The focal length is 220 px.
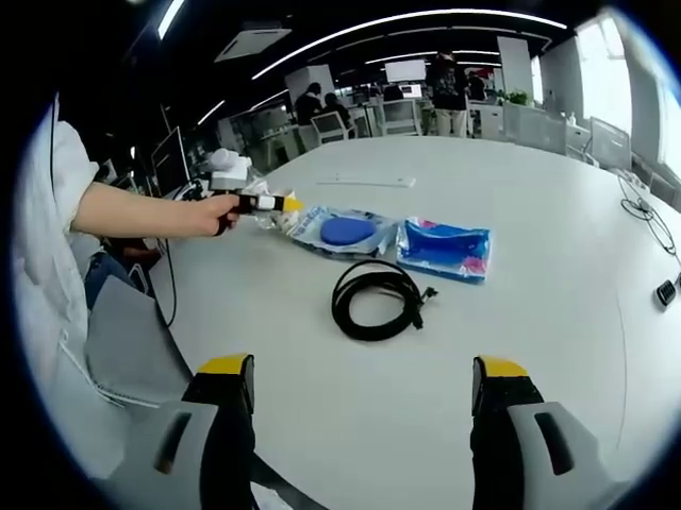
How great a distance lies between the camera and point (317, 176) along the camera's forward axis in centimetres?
71.5

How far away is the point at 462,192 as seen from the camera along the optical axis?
1.455ft

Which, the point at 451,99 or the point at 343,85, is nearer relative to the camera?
the point at 451,99

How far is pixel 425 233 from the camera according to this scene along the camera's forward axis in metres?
0.311

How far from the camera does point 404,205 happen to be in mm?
444

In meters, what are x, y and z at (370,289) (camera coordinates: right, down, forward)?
(0.017, 0.039, 0.298)

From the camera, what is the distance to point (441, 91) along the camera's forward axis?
190.9 centimetres

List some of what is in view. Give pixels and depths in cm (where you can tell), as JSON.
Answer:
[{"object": "disc bag", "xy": [347, 231], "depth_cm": 39.6}, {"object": "cable", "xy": [380, 301]}, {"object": "blue packet", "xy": [445, 247], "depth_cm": 30.1}]

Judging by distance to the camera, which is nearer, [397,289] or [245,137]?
[397,289]

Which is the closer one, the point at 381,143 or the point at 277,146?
the point at 381,143

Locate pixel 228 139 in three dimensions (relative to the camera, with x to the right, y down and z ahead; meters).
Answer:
(-3.086, -2.889, 4.125)

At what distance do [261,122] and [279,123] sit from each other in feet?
1.482

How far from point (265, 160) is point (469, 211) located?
16.961 ft

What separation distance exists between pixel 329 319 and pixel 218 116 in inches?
230.97

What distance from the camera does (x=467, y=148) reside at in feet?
2.293

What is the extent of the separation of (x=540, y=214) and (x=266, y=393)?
0.546 m

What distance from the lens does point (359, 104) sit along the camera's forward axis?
3038 mm

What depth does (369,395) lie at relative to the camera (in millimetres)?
192
